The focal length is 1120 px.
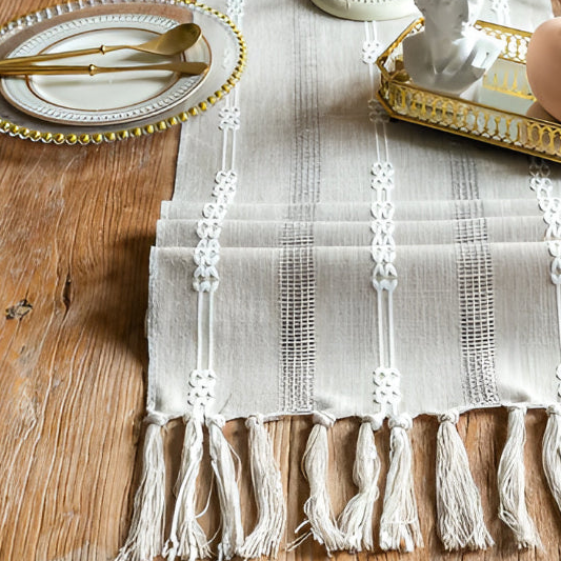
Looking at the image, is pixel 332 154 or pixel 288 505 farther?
pixel 332 154

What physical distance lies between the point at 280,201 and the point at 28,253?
0.21 metres

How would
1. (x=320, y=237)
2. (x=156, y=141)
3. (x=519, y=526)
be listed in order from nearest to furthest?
(x=519, y=526)
(x=320, y=237)
(x=156, y=141)

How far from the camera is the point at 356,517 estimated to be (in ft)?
2.34

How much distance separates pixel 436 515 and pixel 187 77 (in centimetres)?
52

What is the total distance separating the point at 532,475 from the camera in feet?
2.41

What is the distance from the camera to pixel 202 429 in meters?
0.79

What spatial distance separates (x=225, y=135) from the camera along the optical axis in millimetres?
1001

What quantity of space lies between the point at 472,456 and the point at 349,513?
0.31 feet

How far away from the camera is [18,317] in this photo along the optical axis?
868mm

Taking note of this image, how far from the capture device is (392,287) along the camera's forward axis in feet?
2.71

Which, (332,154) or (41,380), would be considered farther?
(332,154)

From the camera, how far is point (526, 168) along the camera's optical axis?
0.93 m

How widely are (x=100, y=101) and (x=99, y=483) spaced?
16.2 inches

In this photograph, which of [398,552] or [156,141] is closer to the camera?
[398,552]

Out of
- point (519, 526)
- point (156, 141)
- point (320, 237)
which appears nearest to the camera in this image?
point (519, 526)

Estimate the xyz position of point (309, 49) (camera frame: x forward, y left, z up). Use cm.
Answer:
(110, -3, 23)

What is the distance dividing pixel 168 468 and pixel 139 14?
1.80 feet

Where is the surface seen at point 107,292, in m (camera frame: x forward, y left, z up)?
(0.88, 0.13, -0.01)

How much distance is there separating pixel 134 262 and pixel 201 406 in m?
0.16

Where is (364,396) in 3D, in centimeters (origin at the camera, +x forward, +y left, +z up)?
(79, -6, -8)

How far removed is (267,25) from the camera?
1135 mm

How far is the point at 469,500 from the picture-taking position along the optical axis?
716mm
